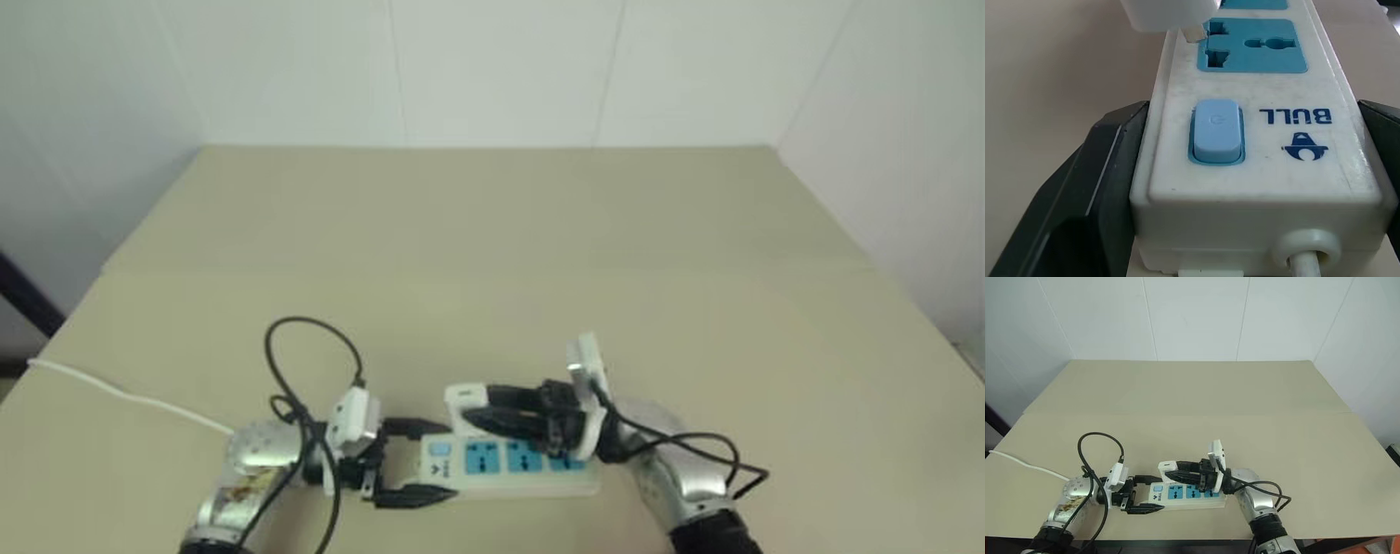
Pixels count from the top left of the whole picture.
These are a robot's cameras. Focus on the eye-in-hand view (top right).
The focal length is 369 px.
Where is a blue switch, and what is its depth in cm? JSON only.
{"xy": [1216, 131], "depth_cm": 8.3}
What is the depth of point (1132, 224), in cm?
7.8
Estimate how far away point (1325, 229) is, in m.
0.078
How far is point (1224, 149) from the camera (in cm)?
7.9
